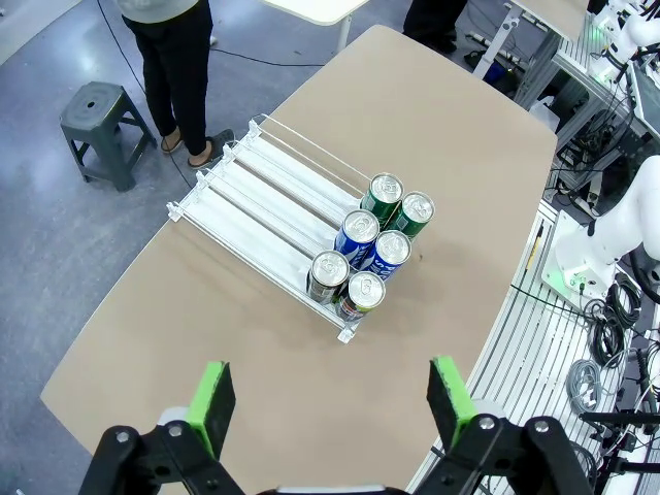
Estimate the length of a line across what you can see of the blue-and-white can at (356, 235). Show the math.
True size ≈ 4.8 cm
Edge pixels: (341, 226), (371, 245)
Size in pixels = sqrt((371 - 341)^2 + (245 - 226)^2) = 36 px
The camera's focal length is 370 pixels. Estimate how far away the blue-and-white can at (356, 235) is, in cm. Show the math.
Distance = focal length * true size / size in pixels = 370 * 4.8 / 36 = 49.3 cm
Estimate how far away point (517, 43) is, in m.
2.502
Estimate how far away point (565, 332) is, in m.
0.808
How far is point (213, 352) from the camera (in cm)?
55.5
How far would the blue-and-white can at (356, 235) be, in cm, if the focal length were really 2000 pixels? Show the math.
Distance = focal length * true size / size in pixels = 2000 * 4.8 / 36 = 266.7 cm
